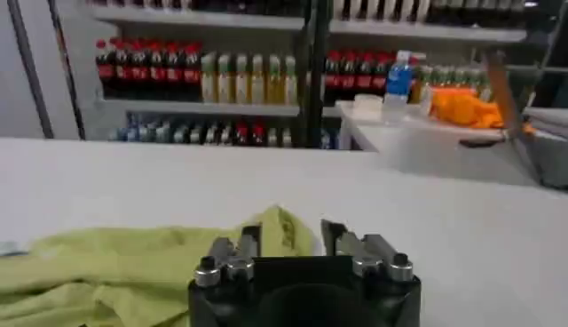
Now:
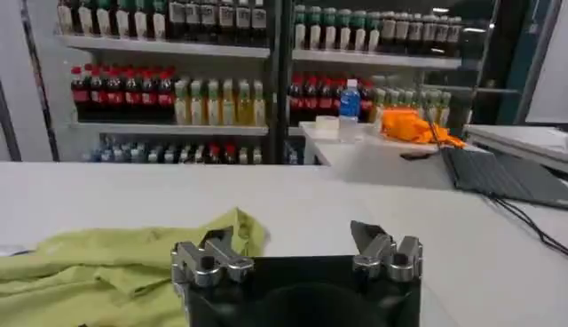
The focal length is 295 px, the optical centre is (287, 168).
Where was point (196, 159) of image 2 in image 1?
[223, 140]
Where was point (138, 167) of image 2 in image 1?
[162, 148]
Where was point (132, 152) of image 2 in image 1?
[157, 131]
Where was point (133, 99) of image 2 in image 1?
[158, 75]
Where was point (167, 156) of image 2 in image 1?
[193, 136]
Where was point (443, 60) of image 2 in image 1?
[504, 33]
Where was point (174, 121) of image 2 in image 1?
[200, 99]
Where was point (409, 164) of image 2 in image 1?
[471, 153]
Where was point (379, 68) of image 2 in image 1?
[427, 42]
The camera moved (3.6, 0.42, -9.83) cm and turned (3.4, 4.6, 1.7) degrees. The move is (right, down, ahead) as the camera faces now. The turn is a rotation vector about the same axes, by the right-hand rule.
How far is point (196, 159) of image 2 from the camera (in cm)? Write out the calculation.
Match in image 1: (223, 140)
Lens distortion: small
Without the rotation = (223, 140) rotated by (-3.4, -4.6, -1.7) degrees = (197, 159)
Parallax in x = 197 - 196 = 1 px, too small to triangulate
Estimated depth ≈ 141.7 cm
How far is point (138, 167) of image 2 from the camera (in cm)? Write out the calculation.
Match in image 1: (162, 148)
Lens distortion: small
Without the rotation = (162, 148) rotated by (-3.4, -4.6, -1.7) degrees = (133, 169)
Parallax in x = 133 - 138 = -5 px, too small to triangulate
Estimated depth ≈ 67.0 cm
